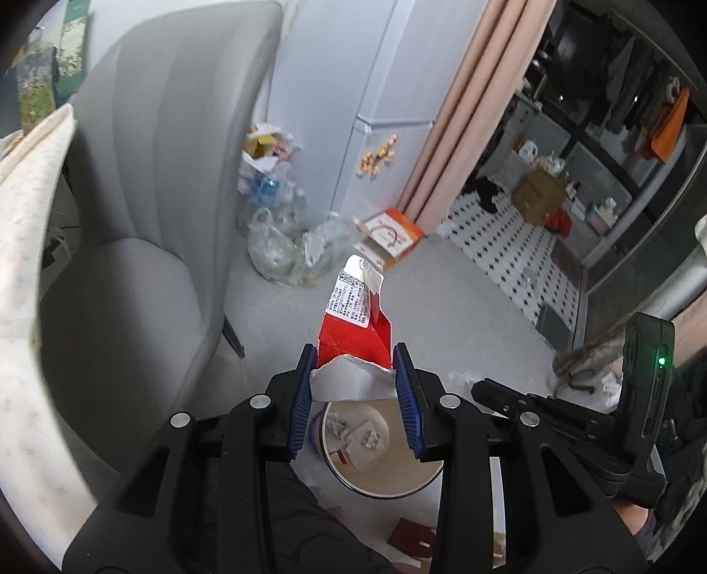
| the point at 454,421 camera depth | 6.8 cm |
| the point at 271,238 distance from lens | 85.9 cm |
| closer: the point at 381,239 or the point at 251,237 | the point at 251,237 |
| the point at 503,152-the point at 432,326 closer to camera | the point at 432,326 |
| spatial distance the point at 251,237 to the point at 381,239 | 53.1 cm |
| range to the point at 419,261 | 126.8 cm |
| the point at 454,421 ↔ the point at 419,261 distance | 124.2 cm |
